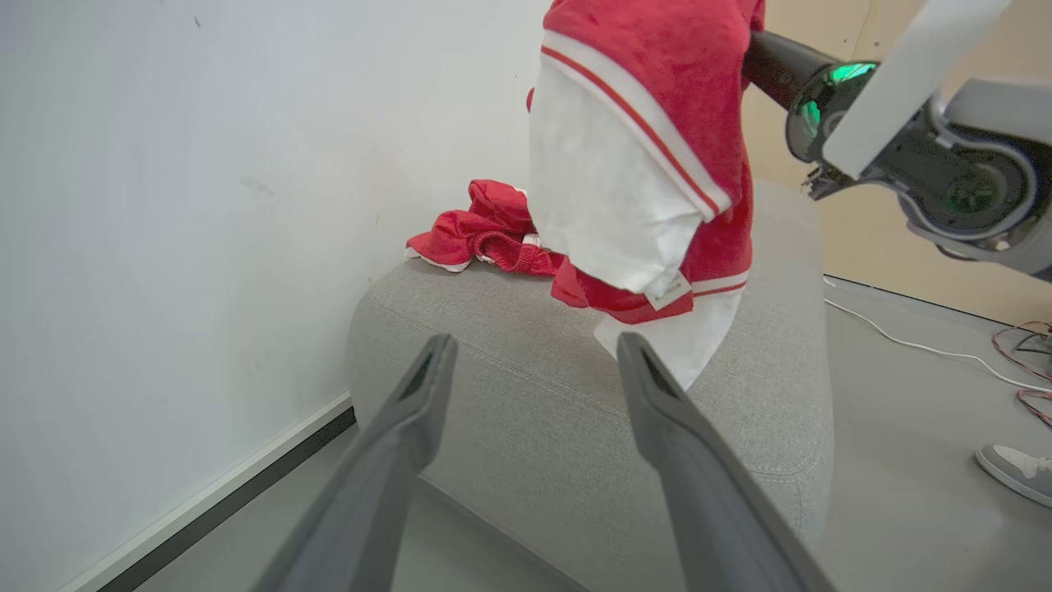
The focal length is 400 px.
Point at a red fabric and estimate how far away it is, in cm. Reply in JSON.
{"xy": [483, 231], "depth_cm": 49.6}
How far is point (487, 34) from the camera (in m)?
0.697
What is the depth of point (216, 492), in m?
0.533
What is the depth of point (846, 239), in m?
1.335
